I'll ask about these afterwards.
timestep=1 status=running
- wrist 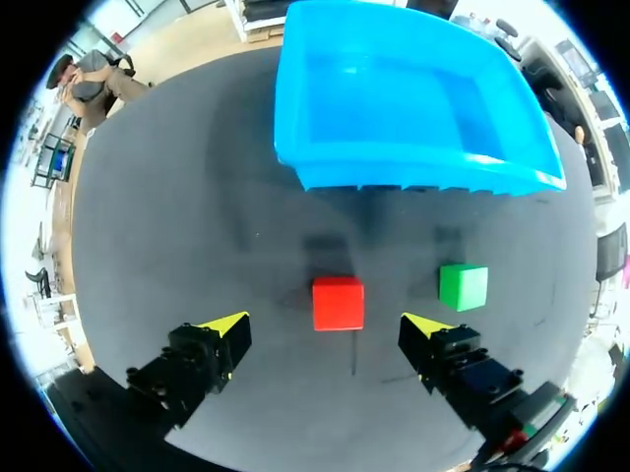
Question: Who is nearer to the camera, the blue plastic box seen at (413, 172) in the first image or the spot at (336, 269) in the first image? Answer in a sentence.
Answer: Checking the blue plastic box seen at (413, 172) in the first image against the spot at (336, 269) in the first image, the one with less depth is the blue plastic box seen at (413, 172) in the first image.

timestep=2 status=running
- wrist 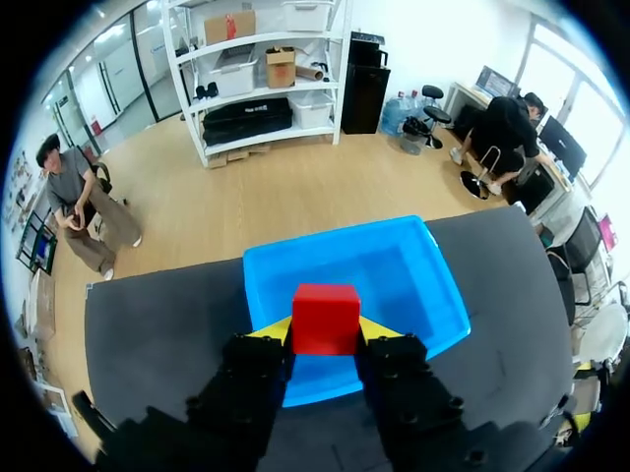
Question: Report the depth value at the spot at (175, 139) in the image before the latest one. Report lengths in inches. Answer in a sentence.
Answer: The camera is separated from the spot at (175, 139) in the image before the latest one by 5.9 inches.

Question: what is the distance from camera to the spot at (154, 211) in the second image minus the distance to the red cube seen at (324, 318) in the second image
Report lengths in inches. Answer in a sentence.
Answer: The additional distance from the camera to the spot at (154, 211) in the second image, beyond the red cube seen at (324, 318) in the second image, is 43.4 inches.

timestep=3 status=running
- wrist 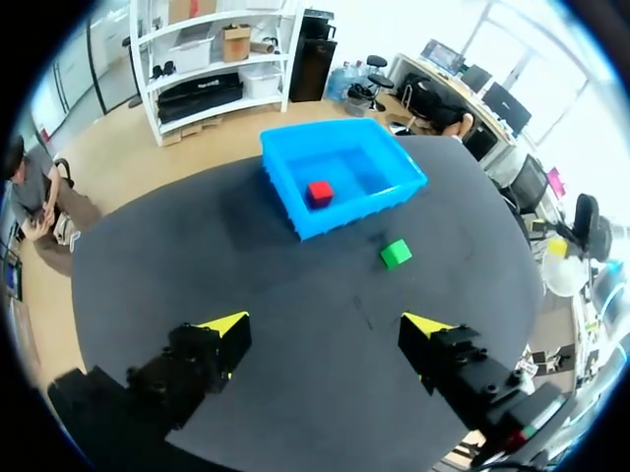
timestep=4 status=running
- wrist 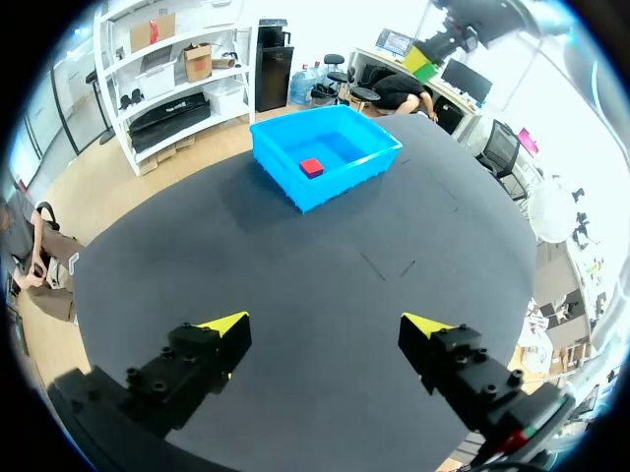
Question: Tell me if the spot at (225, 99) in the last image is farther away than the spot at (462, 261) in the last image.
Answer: Yes

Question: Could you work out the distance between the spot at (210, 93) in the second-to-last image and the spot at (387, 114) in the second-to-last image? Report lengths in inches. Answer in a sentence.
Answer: Measured point to point, the spot at (210, 93) in the second-to-last image and the spot at (387, 114) in the second-to-last image are 72.8 inches apart.

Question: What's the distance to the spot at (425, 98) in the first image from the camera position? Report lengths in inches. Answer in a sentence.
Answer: The distance from the camera to the spot at (425, 98) in the first image comes out to 5.7 inches.

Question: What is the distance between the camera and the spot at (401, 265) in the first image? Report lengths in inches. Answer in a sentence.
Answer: In camera coordinates, the spot at (401, 265) in the first image has a depth of 5.7 inches.

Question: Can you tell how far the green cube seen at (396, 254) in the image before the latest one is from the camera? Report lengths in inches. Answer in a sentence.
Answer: From the look of it, the green cube seen at (396, 254) in the image before the latest one is 11.0 inches from the camera.

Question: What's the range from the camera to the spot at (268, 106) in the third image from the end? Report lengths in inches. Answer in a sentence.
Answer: From where the picture was taken, the spot at (268, 106) in the third image from the end is about 53.5 inches away.

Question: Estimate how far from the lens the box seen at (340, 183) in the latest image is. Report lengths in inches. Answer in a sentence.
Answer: The camera is separated from the box seen at (340, 183) in the latest image by 12.1 inches.

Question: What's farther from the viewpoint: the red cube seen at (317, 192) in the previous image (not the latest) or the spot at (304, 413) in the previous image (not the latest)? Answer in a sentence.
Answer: Looking at the red cube seen at (317, 192) in the previous image (not the latest) and the spot at (304, 413) in the previous image (not the latest), the one further back is the red cube seen at (317, 192) in the previous image (not the latest).

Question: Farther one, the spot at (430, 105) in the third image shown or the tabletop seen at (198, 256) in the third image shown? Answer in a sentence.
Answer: Of the spot at (430, 105) in the third image shown and the tabletop seen at (198, 256) in the third image shown, the one sitting further away is the spot at (430, 105) in the third image shown.

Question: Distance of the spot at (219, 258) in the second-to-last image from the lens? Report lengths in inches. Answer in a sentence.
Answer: Measured from the camera, the spot at (219, 258) in the second-to-last image is 9.9 inches away.

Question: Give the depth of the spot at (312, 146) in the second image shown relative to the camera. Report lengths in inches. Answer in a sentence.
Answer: Relative to the camera, the spot at (312, 146) in the second image shown sits at a depth of 63.0 inches.

